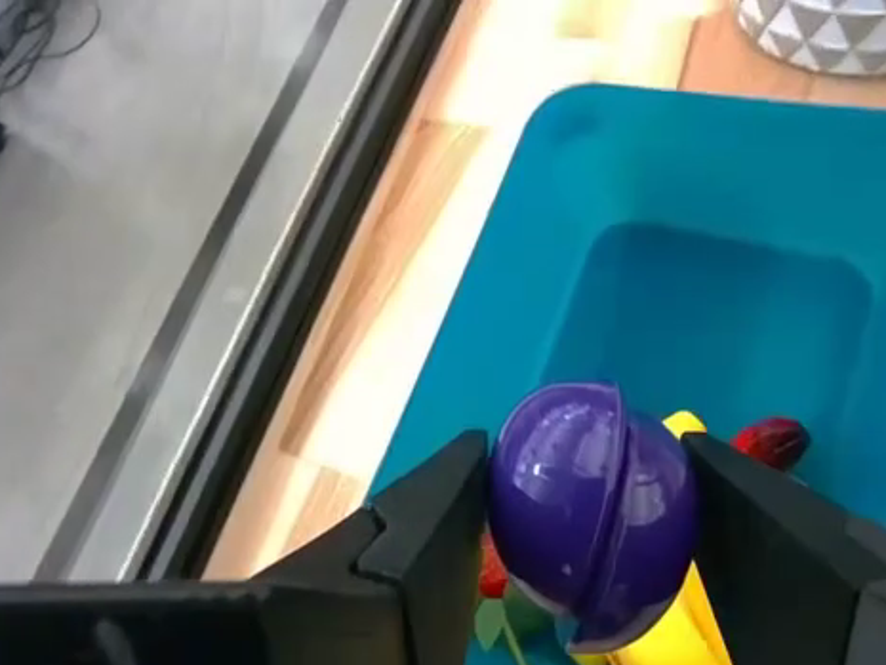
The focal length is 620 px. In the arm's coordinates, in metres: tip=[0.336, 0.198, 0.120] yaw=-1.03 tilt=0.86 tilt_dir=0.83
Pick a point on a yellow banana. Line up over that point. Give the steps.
Yellow banana: pixel (679, 639)
Where the gripper would land: (586, 456)
Offset right in the picture ≈ 0.005 m
Offset up in the picture ≈ -0.028 m
Picture right, in the arm's axes = (cos(yaw), sin(yaw)) = (cos(-1.03), sin(-1.03)) = (0.515, -0.857)
Picture up, in the arm's axes = (-sin(yaw), cos(yaw)) = (0.857, 0.515)
Move = offset right · picture right + offset up · picture up = 0.005 · (0.515, -0.857) + (-0.028) · (0.857, 0.515) = (-0.021, -0.019) m
New position = tip + move = (0.336, 0.198) + (-0.021, -0.019) = (0.315, 0.179) m
Distance to move = √((-0.021)² + (-0.019)²) = 0.028 m
Lined up before the move (within 0.02 m)? 0.028 ≥ 0.02, so no
